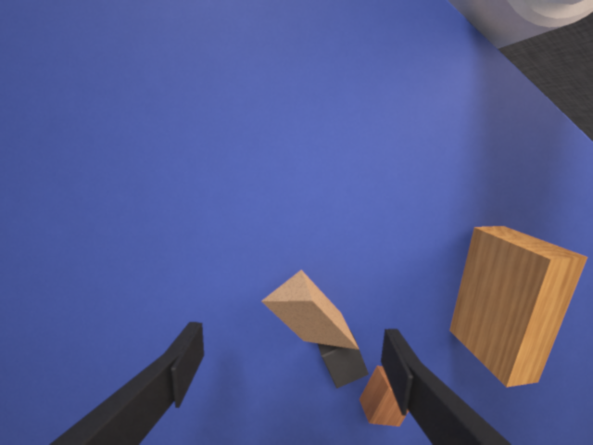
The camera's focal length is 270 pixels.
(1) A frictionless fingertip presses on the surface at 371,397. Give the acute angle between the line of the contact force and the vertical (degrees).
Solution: Approximately 90°
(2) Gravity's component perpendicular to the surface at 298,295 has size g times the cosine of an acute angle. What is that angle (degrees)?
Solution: Approximately 90°
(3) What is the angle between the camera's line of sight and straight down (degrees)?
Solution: Approximately 21°
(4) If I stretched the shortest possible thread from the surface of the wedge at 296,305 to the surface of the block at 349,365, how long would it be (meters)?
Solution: Approximately 0.01 m
